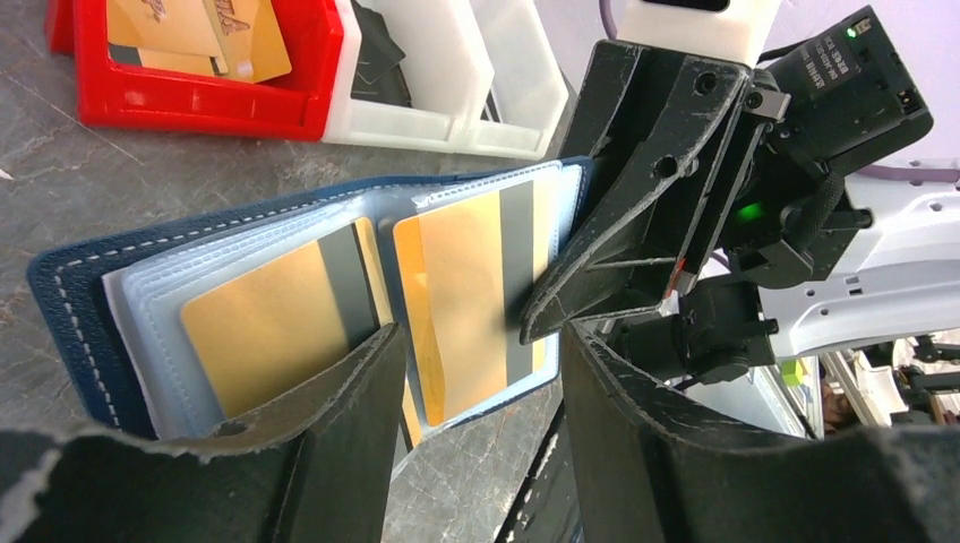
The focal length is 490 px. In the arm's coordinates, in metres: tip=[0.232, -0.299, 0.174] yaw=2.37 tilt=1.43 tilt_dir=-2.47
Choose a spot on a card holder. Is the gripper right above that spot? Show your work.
Card holder: at (68, 270)
Spot straight below the gripper: (455, 345)
Error right in the picture ~ -0.098 m
Error up in the picture ~ -0.010 m (as if seen from straight overhead; perspective puts the point's pixel above the landing spot)
Picture right, in the arm's axes = (cos(yaw), sin(yaw)) = (cos(2.37), sin(2.37)) = (-0.717, 0.697)
Picture up, in the arm's axes = (-sin(yaw), cos(yaw)) = (-0.697, -0.717)
Move = error right * picture right + error up * picture up = -0.098 * (-0.717, 0.697) + (-0.010) * (-0.697, -0.717) = (0.077, -0.061) m
Goal = tip + move = (0.232, -0.299) + (0.077, -0.061) = (0.309, -0.360) m
Length of the move = sqrt(0.077**2 + (-0.061)**2) = 0.098 m
Lined up (within 0.02 m)? 0.098 >= 0.02, so no
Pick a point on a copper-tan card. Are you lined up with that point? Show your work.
Copper-tan card: at (281, 321)
Spot straight below the gripper: (455, 345)
Error right in the picture ~ -0.057 m
Error up in the picture ~ -0.009 m (as if seen from straight overhead; perspective puts the point's pixel above the landing spot)
Picture right, in the arm's axes = (cos(yaw), sin(yaw)) = (cos(2.37), sin(2.37)) = (-0.717, 0.697)
Picture up, in the arm's axes = (-sin(yaw), cos(yaw)) = (-0.697, -0.717)
Move = error right * picture right + error up * picture up = -0.057 * (-0.717, 0.697) + (-0.009) * (-0.697, -0.717) = (0.047, -0.033) m
Goal = tip + move = (0.232, -0.299) + (0.047, -0.033) = (0.279, -0.332) m
Length of the move = sqrt(0.047**2 + (-0.033)**2) = 0.057 m
Lined up (within 0.02 m)? 0.057 >= 0.02, so no
